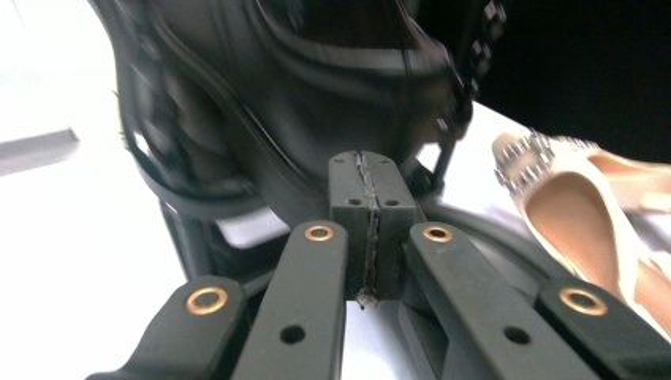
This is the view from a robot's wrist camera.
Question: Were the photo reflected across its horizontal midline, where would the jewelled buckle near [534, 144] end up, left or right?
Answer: right

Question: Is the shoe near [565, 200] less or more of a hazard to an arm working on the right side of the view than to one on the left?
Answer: more

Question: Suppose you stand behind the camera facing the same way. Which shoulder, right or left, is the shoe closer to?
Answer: right

